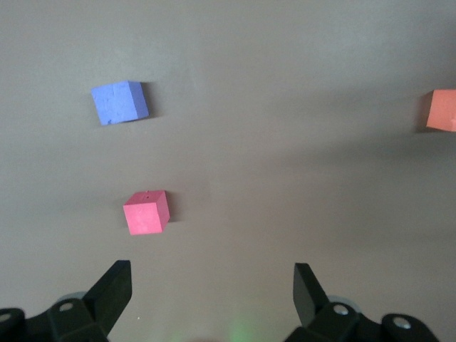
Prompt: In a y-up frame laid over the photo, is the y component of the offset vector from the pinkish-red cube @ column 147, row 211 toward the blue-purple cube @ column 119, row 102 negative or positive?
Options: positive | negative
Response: positive

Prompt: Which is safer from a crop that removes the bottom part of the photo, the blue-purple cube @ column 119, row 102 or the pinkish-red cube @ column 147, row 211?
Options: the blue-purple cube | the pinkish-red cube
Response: the blue-purple cube

